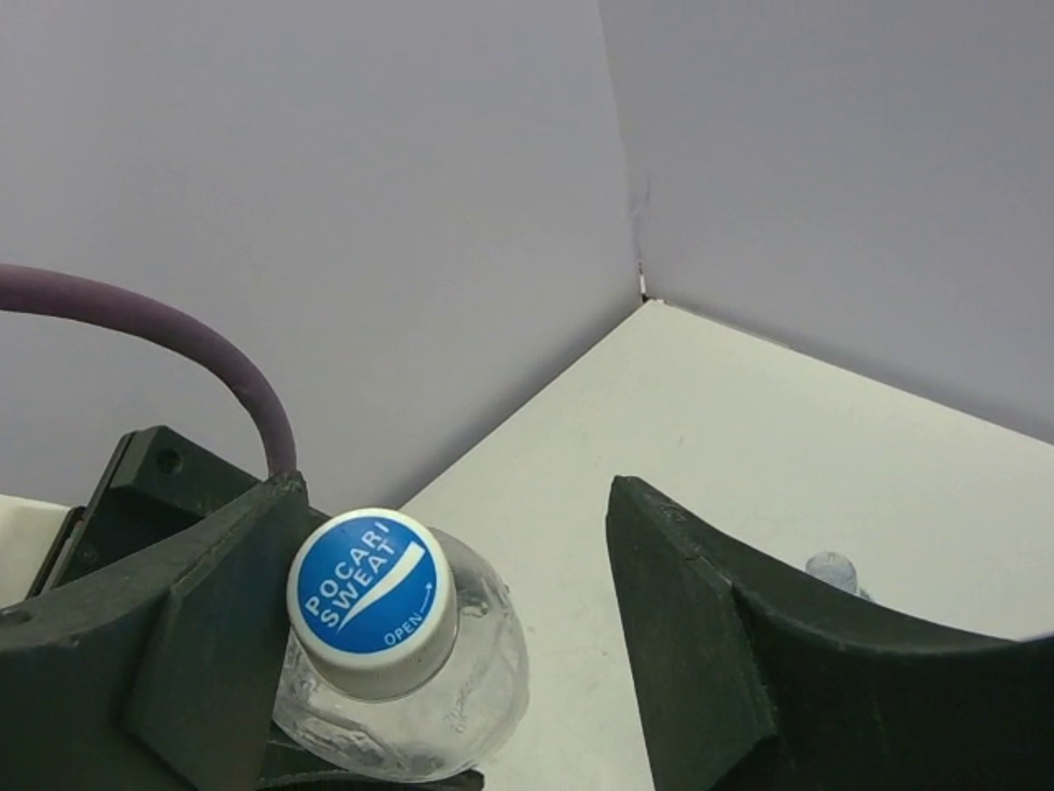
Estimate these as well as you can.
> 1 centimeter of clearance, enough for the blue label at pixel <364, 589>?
No
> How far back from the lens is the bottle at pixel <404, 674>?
The distance from the camera to the bottle at pixel <404, 674> is 12.5 centimeters.
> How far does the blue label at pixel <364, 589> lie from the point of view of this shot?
The camera sees the blue label at pixel <364, 589> at a depth of 12.5 centimeters.
